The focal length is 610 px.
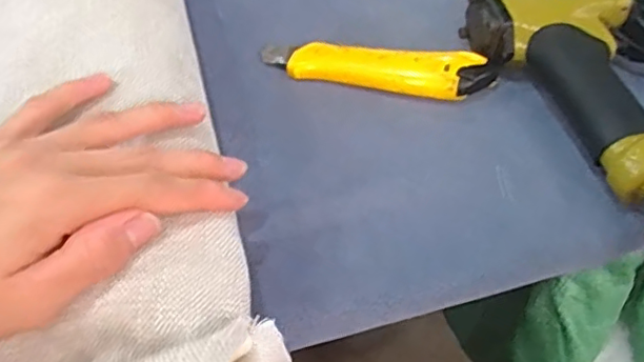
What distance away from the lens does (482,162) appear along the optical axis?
0.375 m

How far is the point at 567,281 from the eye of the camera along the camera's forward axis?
45.1cm

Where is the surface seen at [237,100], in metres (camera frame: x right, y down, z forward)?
(-0.058, -0.055, 0.419)

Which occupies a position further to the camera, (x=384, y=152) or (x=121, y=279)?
(x=384, y=152)

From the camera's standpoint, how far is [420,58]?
41.0 centimetres

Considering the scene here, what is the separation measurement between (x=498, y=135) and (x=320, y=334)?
16.6 cm

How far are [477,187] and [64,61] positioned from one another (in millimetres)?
254

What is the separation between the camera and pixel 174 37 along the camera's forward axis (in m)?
0.390

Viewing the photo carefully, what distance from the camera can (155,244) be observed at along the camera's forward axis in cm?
28.3

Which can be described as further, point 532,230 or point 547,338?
point 547,338

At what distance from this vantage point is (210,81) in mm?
431

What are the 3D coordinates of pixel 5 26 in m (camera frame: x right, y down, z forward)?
(-0.196, -0.096, 0.381)

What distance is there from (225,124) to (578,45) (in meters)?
0.232

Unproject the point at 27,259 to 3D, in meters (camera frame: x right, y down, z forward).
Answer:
(-0.120, 0.032, 0.251)

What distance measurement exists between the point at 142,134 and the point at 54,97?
53mm

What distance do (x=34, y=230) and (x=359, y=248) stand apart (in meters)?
0.171

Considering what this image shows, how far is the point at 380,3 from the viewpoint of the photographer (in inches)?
19.13

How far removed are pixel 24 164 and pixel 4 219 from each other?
1.10 inches

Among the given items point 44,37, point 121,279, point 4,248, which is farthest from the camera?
point 44,37

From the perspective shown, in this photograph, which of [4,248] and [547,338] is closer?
[4,248]

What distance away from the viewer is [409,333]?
3.621 ft

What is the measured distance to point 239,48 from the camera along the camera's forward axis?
17.88 inches

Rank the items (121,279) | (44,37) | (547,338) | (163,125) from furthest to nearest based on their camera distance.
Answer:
1. (547,338)
2. (44,37)
3. (163,125)
4. (121,279)
